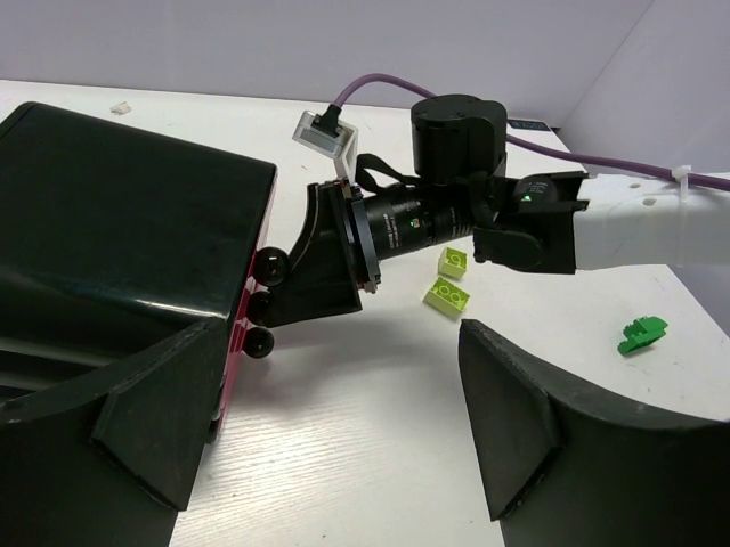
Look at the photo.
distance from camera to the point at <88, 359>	25.5 centimeters
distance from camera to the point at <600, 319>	62.9 centimeters
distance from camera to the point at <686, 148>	77.7 centimeters
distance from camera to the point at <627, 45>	85.6 centimeters
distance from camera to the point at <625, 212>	30.2 centimeters
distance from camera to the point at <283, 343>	47.3 centimeters
